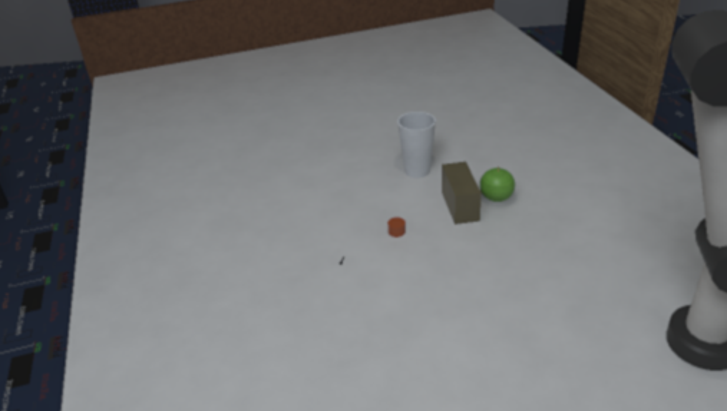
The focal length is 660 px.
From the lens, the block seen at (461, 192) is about 113.0 centimetres away.
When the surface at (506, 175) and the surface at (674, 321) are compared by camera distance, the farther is the surface at (506, 175).
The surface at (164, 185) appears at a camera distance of 131.7 centimetres.
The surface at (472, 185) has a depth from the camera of 114.5 centimetres.
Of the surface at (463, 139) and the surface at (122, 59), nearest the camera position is the surface at (463, 139).
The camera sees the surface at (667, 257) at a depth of 106.1 centimetres.
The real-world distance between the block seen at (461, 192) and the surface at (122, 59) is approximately 109.3 centimetres.
